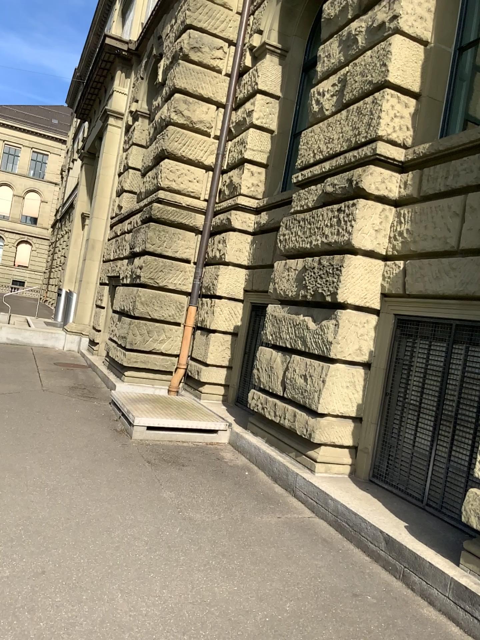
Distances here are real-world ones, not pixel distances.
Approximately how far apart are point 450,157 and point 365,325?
1.60 m

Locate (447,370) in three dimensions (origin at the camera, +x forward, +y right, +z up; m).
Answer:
(4.31, 1.69, -0.46)

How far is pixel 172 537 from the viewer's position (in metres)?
3.49

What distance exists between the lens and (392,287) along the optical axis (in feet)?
15.6

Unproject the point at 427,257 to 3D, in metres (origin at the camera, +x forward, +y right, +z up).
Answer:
(4.41, 1.56, 0.46)

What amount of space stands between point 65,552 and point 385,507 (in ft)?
8.14

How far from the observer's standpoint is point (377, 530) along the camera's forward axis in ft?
12.2

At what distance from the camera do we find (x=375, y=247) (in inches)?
194

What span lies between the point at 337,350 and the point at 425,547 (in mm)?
1855

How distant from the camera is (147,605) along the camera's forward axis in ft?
8.96

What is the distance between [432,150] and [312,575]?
345 centimetres

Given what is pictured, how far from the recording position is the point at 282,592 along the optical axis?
3.07 m

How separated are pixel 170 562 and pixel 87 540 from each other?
1.77 ft

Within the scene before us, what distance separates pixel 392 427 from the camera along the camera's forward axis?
4.88 m

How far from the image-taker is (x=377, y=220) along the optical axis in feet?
16.2

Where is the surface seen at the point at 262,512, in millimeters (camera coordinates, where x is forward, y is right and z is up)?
(4109, 180, -1540)

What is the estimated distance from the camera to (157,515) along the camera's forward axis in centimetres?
377
